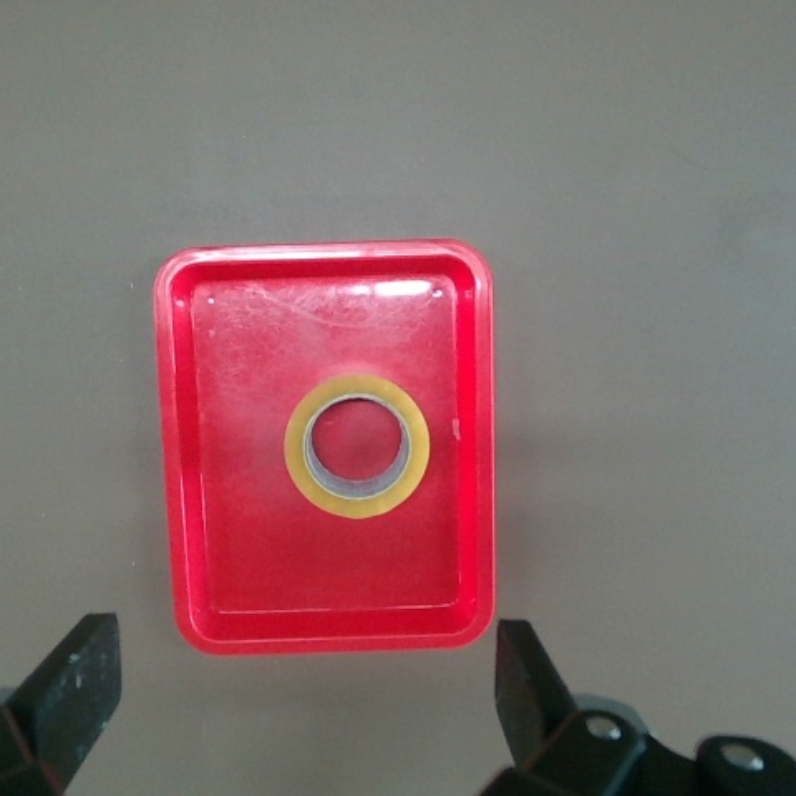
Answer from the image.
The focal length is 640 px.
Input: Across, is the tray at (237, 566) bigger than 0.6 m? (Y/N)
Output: N.
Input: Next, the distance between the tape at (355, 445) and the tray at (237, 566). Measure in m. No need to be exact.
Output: About 0.15 m.
